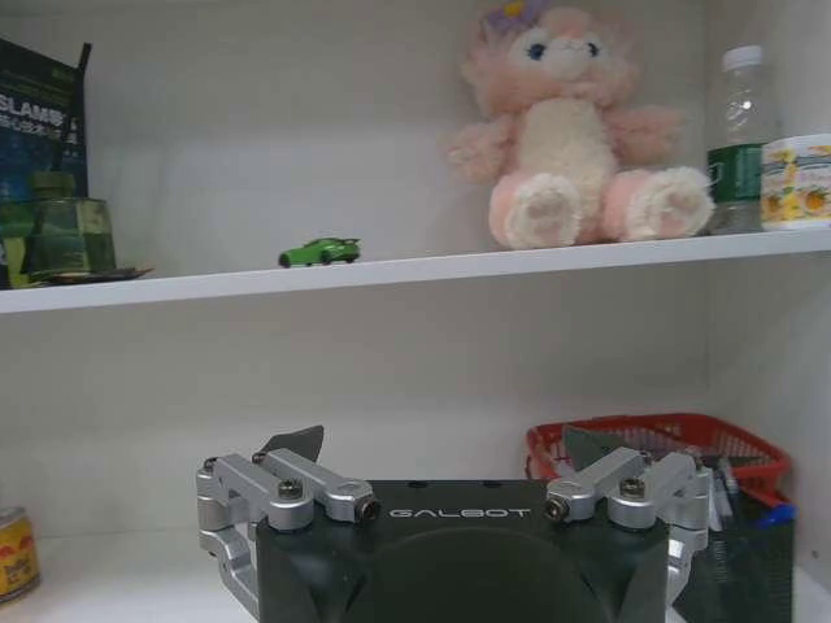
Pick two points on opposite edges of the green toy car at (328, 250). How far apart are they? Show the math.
True size ≈ 7.7 cm
Edge pixels: (280, 255), (360, 248)
Size in pixels = sqrt((360 - 280)^2 + (255 - 248)^2) = 80 px
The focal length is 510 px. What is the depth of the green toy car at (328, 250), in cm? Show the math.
Depth = focal length * true size / size in pixels = 510 * 7.7 / 80 = 49.1 cm
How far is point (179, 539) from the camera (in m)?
0.675
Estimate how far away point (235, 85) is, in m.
0.623
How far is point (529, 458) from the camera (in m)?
0.631
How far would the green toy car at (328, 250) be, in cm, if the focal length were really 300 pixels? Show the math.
Depth = focal length * true size / size in pixels = 300 * 7.7 / 80 = 28.9 cm
